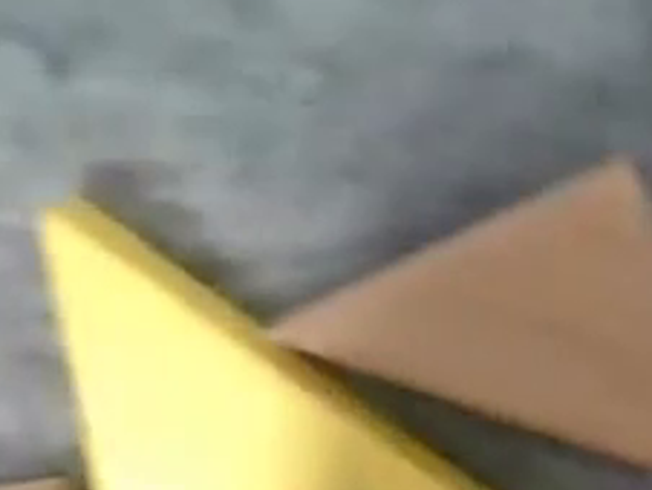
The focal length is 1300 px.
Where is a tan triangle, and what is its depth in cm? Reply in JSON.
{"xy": [552, 330], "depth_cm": 12.0}
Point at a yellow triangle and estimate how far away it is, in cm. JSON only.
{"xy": [226, 451], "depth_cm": 12.1}
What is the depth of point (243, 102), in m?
0.118
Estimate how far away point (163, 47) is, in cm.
11.7
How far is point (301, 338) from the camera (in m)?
0.122
